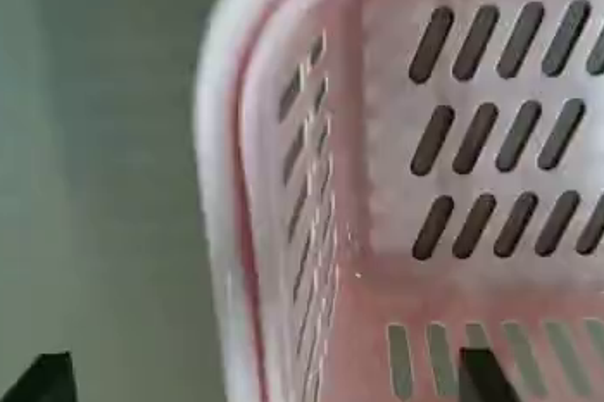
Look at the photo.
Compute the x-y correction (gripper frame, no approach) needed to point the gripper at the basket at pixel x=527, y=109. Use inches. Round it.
4 inches right / 2 inches up
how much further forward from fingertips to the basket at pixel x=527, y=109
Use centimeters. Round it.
14 centimeters
